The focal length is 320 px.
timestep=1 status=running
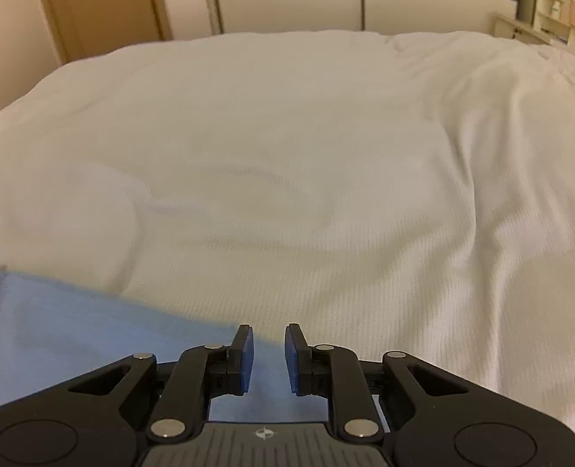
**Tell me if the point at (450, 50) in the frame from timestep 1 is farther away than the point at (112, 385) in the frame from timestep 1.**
yes

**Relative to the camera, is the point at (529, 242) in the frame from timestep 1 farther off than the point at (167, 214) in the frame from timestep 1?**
no

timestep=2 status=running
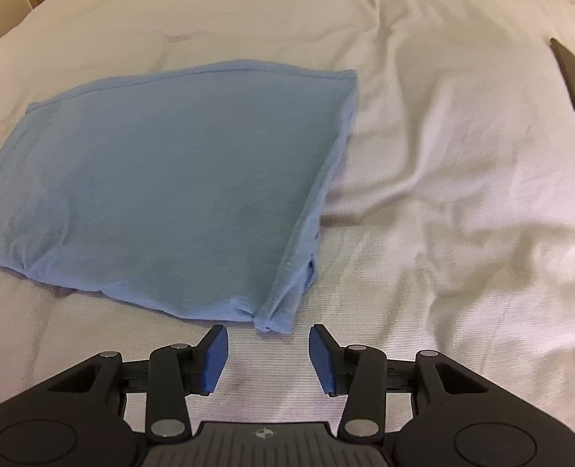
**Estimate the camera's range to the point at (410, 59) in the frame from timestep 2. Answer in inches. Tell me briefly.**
Close to 12.2 inches.

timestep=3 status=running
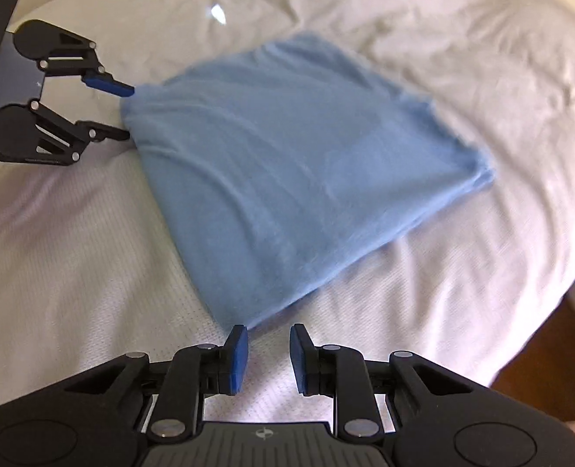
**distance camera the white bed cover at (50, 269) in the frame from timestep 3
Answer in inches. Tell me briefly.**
Roughly 8.0 inches.

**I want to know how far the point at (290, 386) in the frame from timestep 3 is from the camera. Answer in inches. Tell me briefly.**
About 6.5 inches.

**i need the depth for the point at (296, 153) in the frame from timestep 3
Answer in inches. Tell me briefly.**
The camera is 9.6 inches from the point at (296, 153) in the frame from timestep 3.

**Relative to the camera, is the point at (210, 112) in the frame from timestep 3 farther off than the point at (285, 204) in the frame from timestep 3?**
yes

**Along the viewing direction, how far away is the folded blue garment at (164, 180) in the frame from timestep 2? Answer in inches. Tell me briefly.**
I'd say 10.3 inches.

